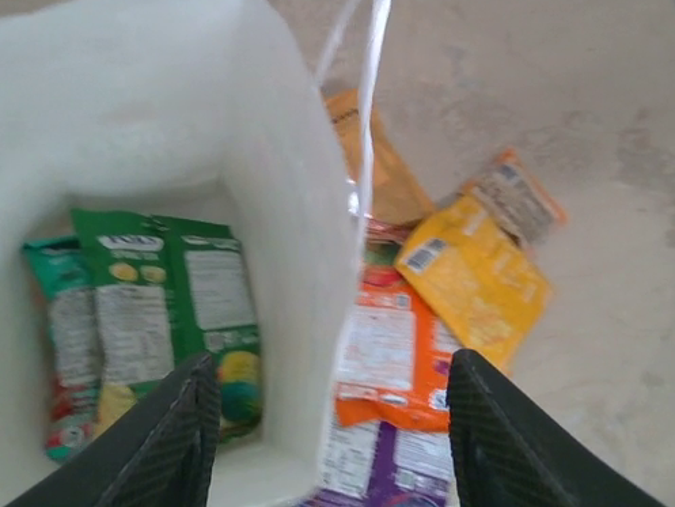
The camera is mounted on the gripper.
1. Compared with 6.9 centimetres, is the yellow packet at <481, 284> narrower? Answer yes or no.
No
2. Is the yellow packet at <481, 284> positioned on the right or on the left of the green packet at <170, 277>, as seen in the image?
Right
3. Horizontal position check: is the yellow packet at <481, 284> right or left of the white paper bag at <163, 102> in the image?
Right
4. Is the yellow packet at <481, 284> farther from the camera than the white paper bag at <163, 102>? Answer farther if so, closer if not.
Farther
